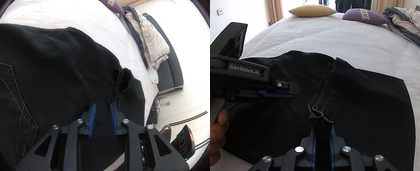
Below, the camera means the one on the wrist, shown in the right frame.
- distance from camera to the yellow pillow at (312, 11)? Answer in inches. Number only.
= 34.7
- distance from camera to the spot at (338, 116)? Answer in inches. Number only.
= 6.6
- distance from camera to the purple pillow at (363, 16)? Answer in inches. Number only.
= 31.3
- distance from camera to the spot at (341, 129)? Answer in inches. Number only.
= 6.0
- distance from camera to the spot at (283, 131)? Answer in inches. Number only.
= 5.9
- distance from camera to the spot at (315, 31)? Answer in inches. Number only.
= 21.1
